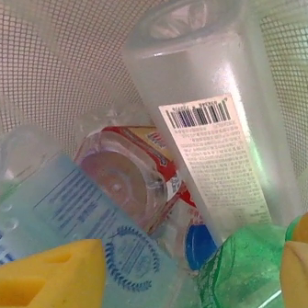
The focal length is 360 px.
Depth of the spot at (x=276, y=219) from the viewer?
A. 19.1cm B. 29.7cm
A

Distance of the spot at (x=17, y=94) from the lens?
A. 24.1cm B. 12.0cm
A

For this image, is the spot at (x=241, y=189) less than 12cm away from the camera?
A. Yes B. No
B

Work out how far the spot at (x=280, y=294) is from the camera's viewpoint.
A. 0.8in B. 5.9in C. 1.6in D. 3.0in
B

